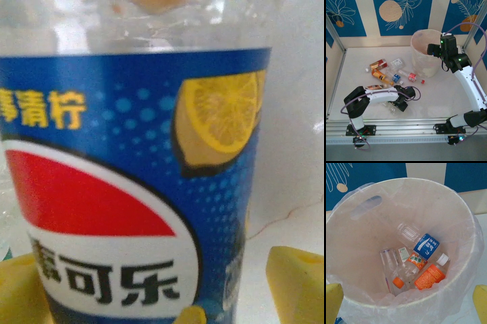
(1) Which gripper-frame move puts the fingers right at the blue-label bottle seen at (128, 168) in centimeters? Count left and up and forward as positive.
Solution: (1, 5, -3)
